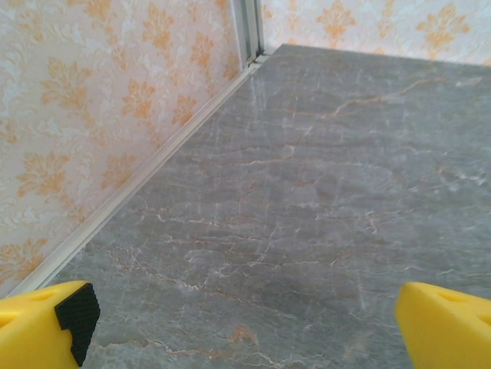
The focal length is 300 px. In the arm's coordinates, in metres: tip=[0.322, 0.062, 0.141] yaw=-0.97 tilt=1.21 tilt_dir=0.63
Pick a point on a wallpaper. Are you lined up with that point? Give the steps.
Wallpaper: pixel (103, 77)
Going straight down, the gripper lands: below the picture
Error right in the picture ≈ -0.162 m
Error up in the picture ≈ 0.273 m
Picture right, in the arm's axes = (cos(yaw), sin(yaw)) = (cos(-0.97), sin(-0.97)) = (0.565, -0.825)
Picture up, in the arm's axes = (-sin(yaw), cos(yaw)) = (0.825, 0.565)
Move = error right × picture right + error up × picture up = -0.162 × (0.565, -0.825) + 0.273 × (0.825, 0.565) = (0.134, 0.288) m
Goal = tip + move = (0.322, 0.062) + (0.134, 0.288) = (0.456, 0.350) m
Distance to move = √(0.134² + 0.288²) = 0.318 m
Lined up (within 0.02 m)? 0.318 ≥ 0.02, so no
